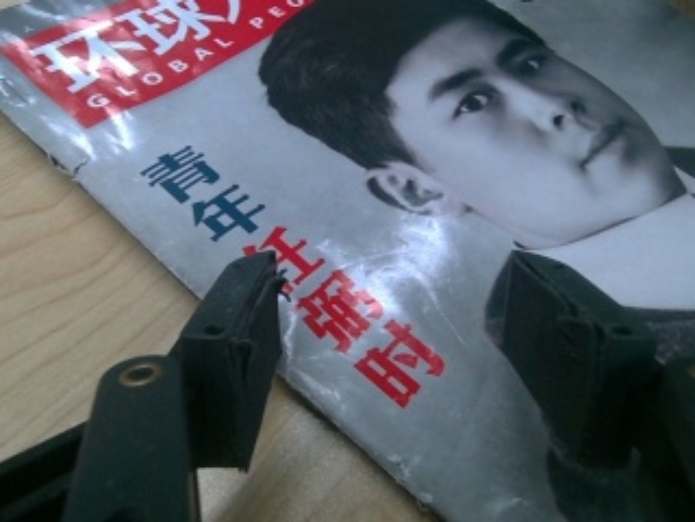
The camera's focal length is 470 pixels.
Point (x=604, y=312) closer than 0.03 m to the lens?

No.

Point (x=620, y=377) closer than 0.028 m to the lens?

No.

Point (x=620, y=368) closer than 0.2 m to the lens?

Yes.

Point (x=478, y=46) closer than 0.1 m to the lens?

No.

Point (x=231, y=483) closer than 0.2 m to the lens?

Yes.

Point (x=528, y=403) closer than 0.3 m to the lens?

Yes.

